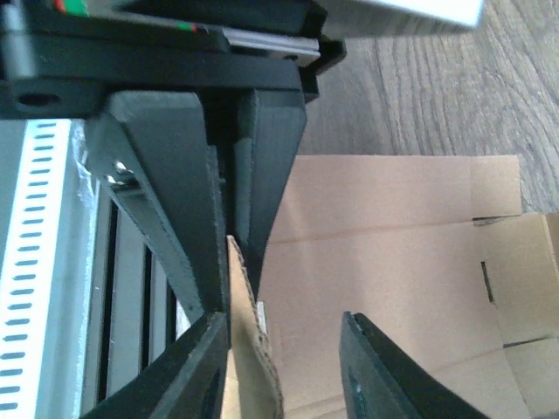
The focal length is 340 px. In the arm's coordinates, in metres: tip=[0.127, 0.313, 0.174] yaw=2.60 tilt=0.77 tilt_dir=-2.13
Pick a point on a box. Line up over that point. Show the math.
Box: at (487, 318)
Spot straight below the gripper: (279, 329)
Offset right in the image ≈ 0.154 m
Offset up in the image ≈ 0.008 m
Image right, in the arm's axes = (cos(yaw), sin(yaw)) = (cos(2.60), sin(2.60)) = (-0.857, 0.516)
Image up, in the arm's axes = (-sin(yaw), cos(yaw)) = (-0.516, -0.857)
Move = offset right × image right + offset up × image up = 0.154 × (-0.857, 0.516) + 0.008 × (-0.516, -0.857) = (-0.136, 0.073) m
Target = tip + move = (0.127, 0.313) + (-0.136, 0.073) = (-0.009, 0.386) m
Length of the move = √((-0.136)² + 0.073²) = 0.154 m
Lined up before moving (within 0.02 m)? 0.154 ≥ 0.02, so no
